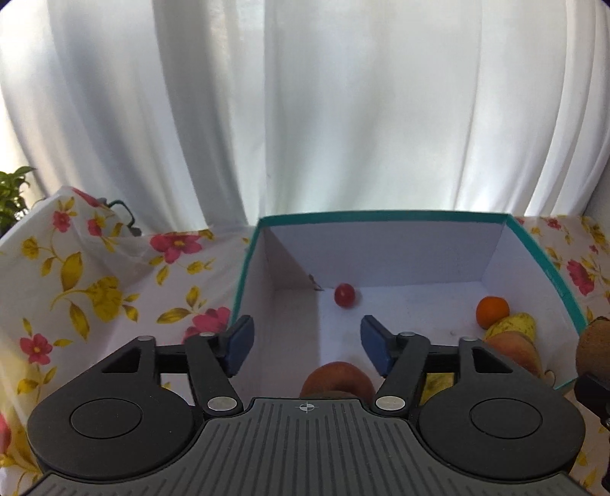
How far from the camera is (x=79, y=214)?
0.29 meters

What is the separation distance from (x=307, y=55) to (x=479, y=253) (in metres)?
0.32

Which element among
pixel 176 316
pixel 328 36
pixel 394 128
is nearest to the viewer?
pixel 328 36

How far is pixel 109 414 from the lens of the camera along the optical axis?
0.05 m

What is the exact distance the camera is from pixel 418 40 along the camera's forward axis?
10.52 inches

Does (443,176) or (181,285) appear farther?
(443,176)

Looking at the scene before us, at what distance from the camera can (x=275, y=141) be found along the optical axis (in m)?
0.35

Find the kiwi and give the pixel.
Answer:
(595, 343)

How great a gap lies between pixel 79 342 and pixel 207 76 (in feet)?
1.19

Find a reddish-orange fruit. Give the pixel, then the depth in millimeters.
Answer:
(336, 380), 199 millimeters

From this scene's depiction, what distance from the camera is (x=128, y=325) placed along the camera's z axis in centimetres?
31.1

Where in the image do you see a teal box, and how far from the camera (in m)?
[381, 218], 0.280 m

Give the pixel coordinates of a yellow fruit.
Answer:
(515, 326)

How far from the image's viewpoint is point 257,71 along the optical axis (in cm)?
28.9

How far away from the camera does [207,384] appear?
0.07 m

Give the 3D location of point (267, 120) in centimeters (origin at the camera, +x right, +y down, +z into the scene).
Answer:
(-4.8, -16.5, 32.9)

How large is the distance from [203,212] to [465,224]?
0.38 m

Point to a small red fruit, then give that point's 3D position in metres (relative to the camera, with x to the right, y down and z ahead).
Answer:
[345,295], at (0.045, 0.049, 0.321)

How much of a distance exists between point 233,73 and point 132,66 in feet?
0.56

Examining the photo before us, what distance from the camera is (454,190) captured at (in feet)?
1.39

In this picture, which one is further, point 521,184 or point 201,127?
point 521,184

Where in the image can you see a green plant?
[13, 195]

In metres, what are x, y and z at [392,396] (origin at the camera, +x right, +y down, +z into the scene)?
(0.022, 0.036, 0.063)
